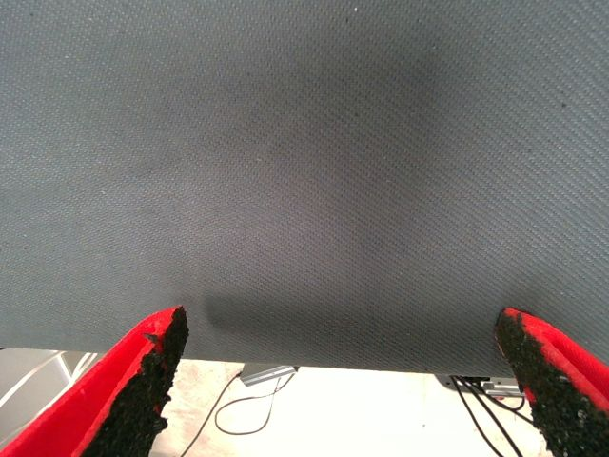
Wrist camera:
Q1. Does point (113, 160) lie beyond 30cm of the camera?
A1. no

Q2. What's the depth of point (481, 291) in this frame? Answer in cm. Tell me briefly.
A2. That's 11.0cm.

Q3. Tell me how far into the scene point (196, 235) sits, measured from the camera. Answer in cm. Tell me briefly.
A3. 12.1cm or so.

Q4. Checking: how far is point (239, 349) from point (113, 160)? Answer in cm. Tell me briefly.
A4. Roughly 7.6cm in a straight line.

